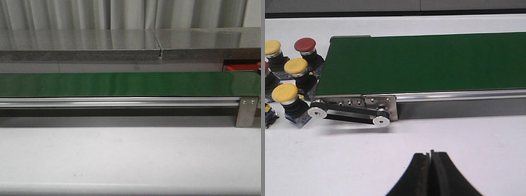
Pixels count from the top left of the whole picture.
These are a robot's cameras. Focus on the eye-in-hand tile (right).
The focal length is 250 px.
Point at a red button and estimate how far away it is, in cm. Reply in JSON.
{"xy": [305, 45], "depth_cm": 46.7}
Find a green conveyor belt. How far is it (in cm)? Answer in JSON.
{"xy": [458, 59], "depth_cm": 45.0}
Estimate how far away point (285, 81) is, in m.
0.52
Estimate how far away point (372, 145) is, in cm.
42.4
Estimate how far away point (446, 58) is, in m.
0.45
